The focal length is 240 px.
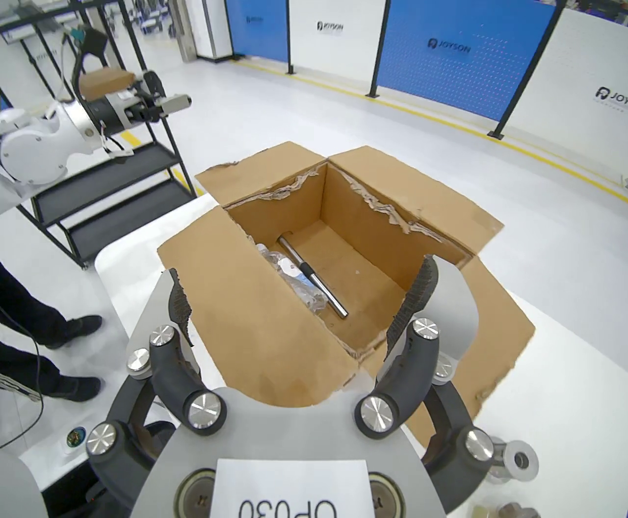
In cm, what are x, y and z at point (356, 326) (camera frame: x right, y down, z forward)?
(10.0, 13.4, 43.2)

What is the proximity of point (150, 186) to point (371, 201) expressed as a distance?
1.853 m

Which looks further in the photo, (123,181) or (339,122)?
(339,122)

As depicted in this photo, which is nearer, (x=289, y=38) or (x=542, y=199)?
(x=542, y=199)

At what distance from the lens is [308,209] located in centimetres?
53.5

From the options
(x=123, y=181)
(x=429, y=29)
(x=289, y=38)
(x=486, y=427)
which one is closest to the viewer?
(x=486, y=427)

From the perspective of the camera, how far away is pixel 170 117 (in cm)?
249.1

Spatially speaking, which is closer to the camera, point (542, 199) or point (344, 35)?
point (542, 199)

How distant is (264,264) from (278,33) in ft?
13.876

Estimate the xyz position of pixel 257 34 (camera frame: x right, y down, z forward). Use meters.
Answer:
(-0.661, -3.333, 3.382)

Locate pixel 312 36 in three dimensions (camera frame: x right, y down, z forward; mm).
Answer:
(145, -2811, 2876)

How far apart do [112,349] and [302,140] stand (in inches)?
78.34

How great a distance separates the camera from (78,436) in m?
0.564

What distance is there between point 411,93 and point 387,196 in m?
2.926

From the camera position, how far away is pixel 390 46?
236.7 cm

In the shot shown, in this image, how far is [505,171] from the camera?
1.791 meters

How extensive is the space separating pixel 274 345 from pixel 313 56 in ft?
12.851

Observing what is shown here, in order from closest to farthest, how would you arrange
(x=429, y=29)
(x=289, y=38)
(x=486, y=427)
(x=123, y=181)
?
(x=486, y=427) < (x=123, y=181) < (x=429, y=29) < (x=289, y=38)

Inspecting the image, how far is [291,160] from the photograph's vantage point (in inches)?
18.69

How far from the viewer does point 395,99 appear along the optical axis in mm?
2673

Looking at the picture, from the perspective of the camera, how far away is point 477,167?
182.1cm

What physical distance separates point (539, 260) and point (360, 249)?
1.459m

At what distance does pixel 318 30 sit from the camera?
9.096 ft
